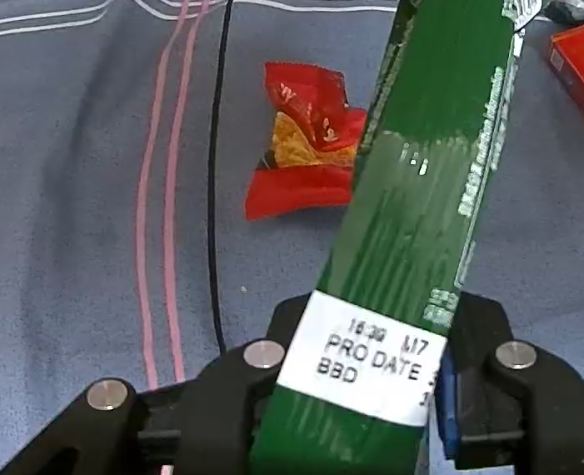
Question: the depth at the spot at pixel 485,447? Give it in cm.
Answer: The camera is 6.8 cm from the spot at pixel 485,447.

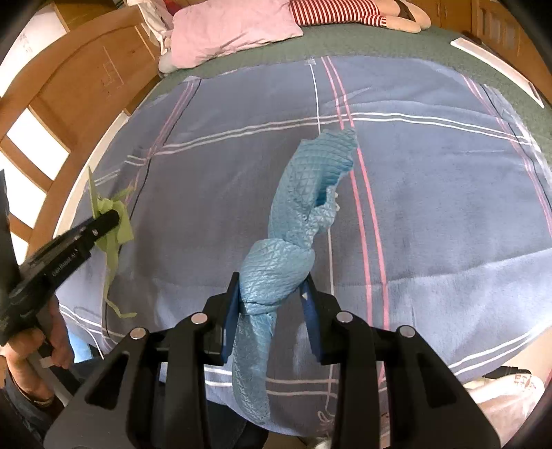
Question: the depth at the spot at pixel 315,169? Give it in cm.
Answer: The camera is 10.1 cm from the spot at pixel 315,169.

